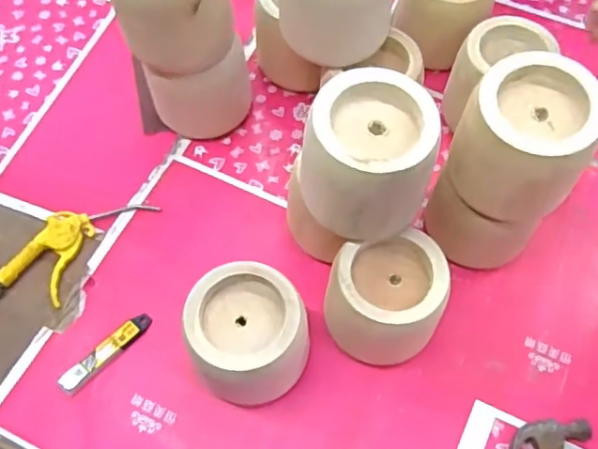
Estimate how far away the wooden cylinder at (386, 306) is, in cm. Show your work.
Edges: (399, 232), (399, 364)
True size parallel to the image plane ≈ 15.3 cm
Size in pixels = 364 - 232 = 132 px
Focal length ≈ 580 px
Depth = focal length · true size / size in pixels = 580 · 15.3 / 132 = 67.2 cm
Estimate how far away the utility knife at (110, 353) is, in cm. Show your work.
Edges: (61, 390), (148, 316)
True size parallel to the image plane ≈ 13.9 cm
Size in pixels = √((148 - 61)² + (390 - 316)²) = 114 px
Depth = focal length · true size / size in pixels = 580 · 13.9 / 114 = 70.7 cm
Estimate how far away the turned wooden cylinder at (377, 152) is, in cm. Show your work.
Edges: (368, 68), (368, 242)
True size parallel to the image plane ≈ 17.7 cm
Size in pixels = 242 - 68 = 174 px
Depth = focal length · true size / size in pixels = 580 · 17.7 / 174 = 59.0 cm
